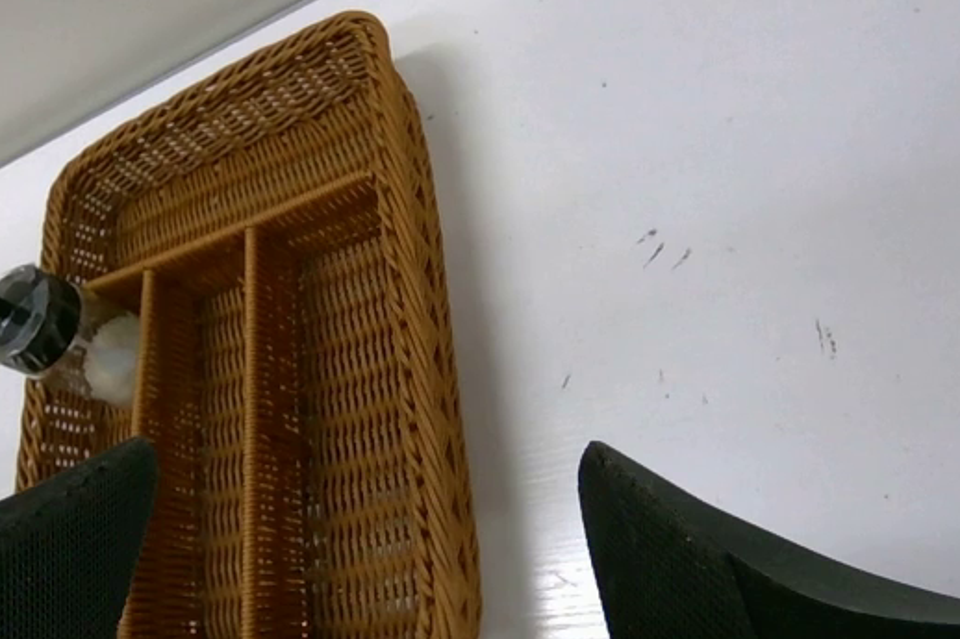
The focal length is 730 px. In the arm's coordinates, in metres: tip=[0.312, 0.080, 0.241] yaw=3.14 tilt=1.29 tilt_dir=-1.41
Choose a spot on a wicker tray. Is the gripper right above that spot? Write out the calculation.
Wicker tray: at (312, 286)
Where the gripper would land: (630, 565)
Gap right in the image ~ -0.173 m
Gap up in the image ~ 0.179 m
Image right, in the arm's axes = (cos(yaw), sin(yaw)) = (cos(3.14), sin(3.14)) = (-1.000, 0.002)
Image up, in the arm's axes = (-sin(yaw), cos(yaw)) = (-0.002, -1.000)
Move = gap right * image right + gap up * image up = -0.173 * (-1.000, 0.002) + 0.179 * (-0.002, -1.000) = (0.173, -0.179) m
New position = tip + move = (0.312, 0.080) + (0.173, -0.179) = (0.485, -0.099) m
Distance to move = sqrt(0.173**2 + (-0.179)**2) = 0.249 m
Lined up (within 0.02 m)? 0.249 >= 0.02, so no
